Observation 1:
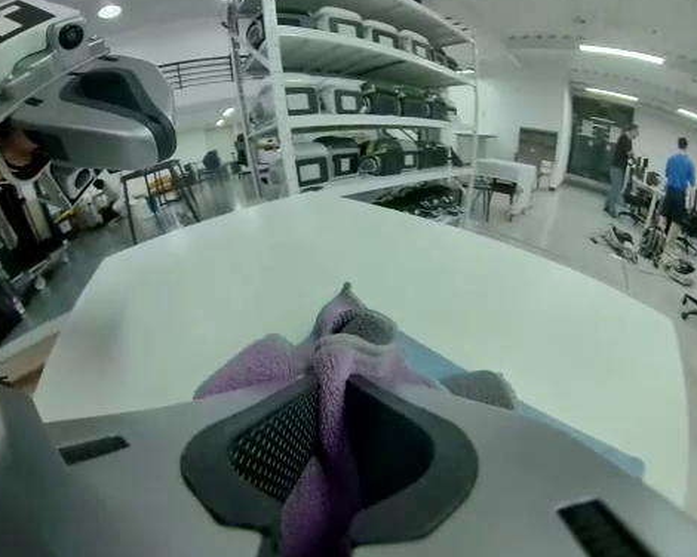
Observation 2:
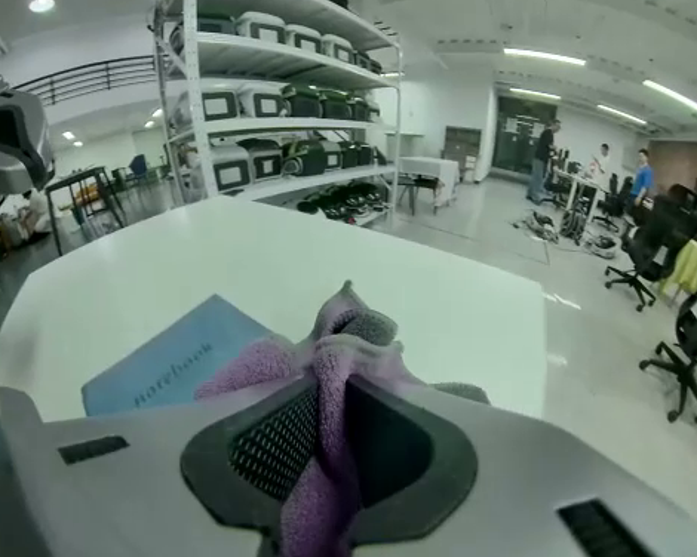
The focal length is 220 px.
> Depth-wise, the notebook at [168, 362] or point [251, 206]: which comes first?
the notebook at [168, 362]
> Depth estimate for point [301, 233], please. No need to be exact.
340 mm
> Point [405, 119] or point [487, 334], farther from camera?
point [405, 119]
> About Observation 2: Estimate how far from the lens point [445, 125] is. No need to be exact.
4419 mm
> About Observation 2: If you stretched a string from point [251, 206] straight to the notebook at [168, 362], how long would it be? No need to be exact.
425 mm
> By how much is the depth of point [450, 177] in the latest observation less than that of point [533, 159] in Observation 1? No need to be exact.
1079 mm
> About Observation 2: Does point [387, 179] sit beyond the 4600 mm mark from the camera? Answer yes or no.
no
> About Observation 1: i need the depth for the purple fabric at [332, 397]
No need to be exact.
96 mm
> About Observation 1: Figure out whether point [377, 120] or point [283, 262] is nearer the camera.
point [283, 262]
